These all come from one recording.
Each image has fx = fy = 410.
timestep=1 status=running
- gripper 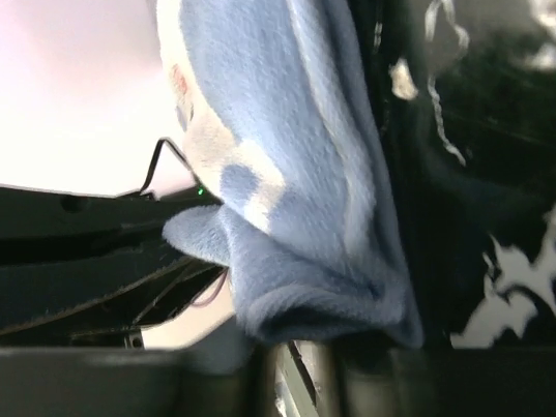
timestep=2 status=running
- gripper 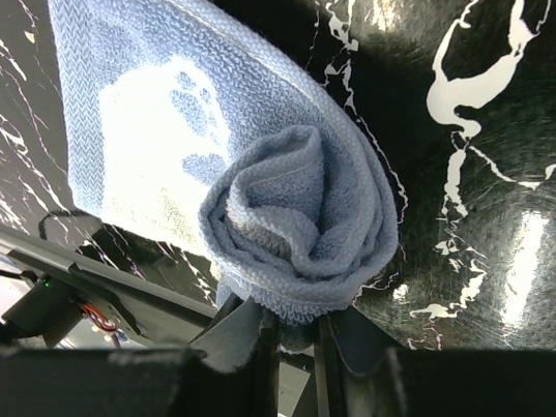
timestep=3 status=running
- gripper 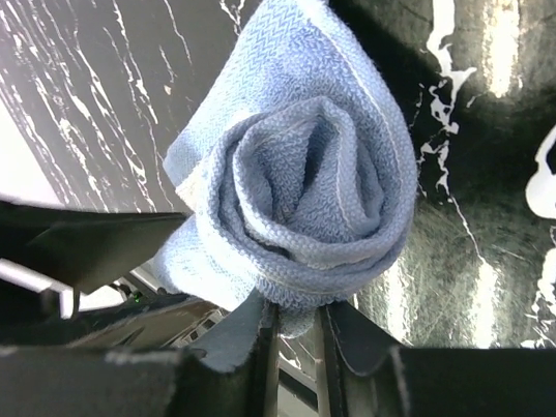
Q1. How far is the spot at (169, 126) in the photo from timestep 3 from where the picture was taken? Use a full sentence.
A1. The spot at (169, 126) in the photo from timestep 3 sits 242 millimetres from the camera.

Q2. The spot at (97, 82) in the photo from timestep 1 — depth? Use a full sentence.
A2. The image puts the spot at (97, 82) in the photo from timestep 1 at a depth of 697 millimetres.

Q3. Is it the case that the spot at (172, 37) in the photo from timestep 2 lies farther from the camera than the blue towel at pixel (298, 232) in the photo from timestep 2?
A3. yep

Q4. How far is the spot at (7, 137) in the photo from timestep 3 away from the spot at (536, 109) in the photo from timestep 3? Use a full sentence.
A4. A string stretched from the spot at (7, 137) in the photo from timestep 3 to the spot at (536, 109) in the photo from timestep 3 would measure 702 millimetres.

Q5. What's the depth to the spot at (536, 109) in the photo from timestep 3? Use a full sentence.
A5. The scene depth at the spot at (536, 109) in the photo from timestep 3 is 93 millimetres.

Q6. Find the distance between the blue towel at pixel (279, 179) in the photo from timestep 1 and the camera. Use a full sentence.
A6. As far as I can tell, the blue towel at pixel (279, 179) in the photo from timestep 1 is 96 millimetres from the camera.

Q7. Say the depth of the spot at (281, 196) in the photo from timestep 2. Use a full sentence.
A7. In camera coordinates, the spot at (281, 196) in the photo from timestep 2 has a depth of 110 millimetres.

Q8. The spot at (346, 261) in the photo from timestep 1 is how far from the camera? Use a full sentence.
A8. The image puts the spot at (346, 261) in the photo from timestep 1 at a depth of 84 millimetres.

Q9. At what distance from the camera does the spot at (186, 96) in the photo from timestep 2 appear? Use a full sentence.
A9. The distance between the lens and the spot at (186, 96) in the photo from timestep 2 is 141 millimetres.

